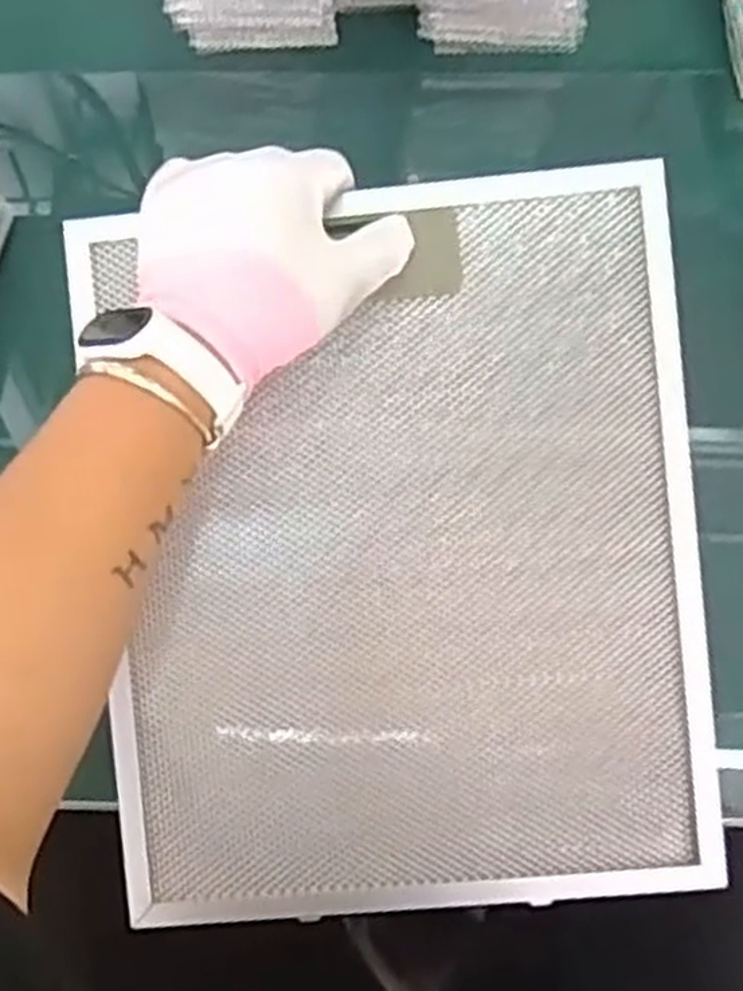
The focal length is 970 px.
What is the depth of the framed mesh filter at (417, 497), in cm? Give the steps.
Opposite edges: (417, 181), (417, 910)
Physical span ≈ 34.7 cm
Apparent span = 910 - 181 = 729 px
Depth = focal length * physical span / apparent span = 970 * 34.7 / 729 = 46.2 cm
